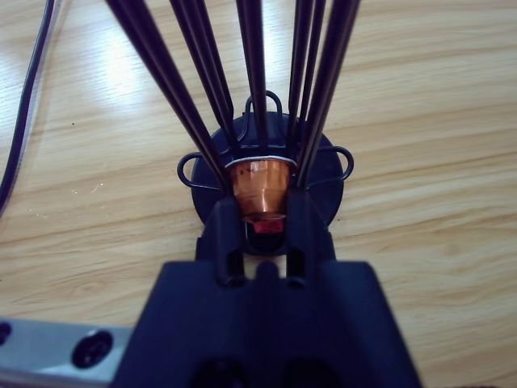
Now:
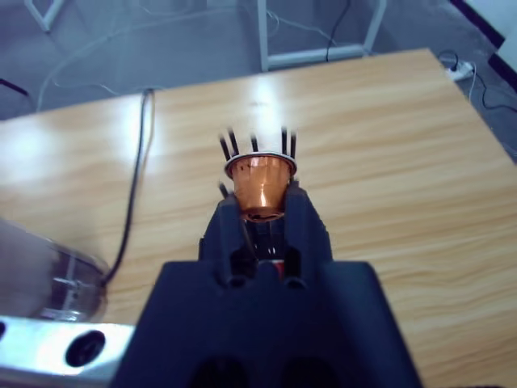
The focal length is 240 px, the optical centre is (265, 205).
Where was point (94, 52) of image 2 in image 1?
out of view
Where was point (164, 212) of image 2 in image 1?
[80, 113]
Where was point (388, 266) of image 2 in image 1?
[472, 204]
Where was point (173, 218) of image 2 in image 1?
[95, 124]
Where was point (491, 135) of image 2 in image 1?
out of view
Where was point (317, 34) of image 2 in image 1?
out of view
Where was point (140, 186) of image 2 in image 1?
[44, 74]
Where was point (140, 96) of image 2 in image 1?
out of view
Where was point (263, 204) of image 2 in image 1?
moved
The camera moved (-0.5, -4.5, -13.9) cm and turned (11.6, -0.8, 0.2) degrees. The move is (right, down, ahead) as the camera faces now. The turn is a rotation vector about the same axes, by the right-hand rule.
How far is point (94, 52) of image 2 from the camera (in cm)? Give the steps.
In image 1: out of view, so can't triangulate
Estimated depth ≈ 190.7 cm
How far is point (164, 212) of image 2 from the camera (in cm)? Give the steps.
In image 1: (80, 113)
Lens distortion: small
Without the rotation = (80, 113) rotated by (-11.6, 0.8, -0.2) degrees = (95, 167)
Shift in x = 95 - 164 = -69 px
Pixels from centre = 95 - 265 = -170 px
Depth = (focal length · move right - pixels from centre · move ahead) / shift = (240 · (-0.5) - (-170) · (-13.9)) / (-69) = (-120 - 2363) / (-69) = -2483 / (-69) = 36.0 cm
